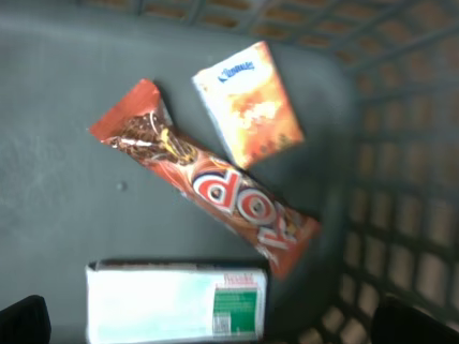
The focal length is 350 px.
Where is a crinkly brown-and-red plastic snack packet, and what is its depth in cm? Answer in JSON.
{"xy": [133, 129], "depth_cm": 22.3}
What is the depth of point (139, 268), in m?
0.247
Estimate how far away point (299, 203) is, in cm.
28.0
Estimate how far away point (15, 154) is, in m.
0.230
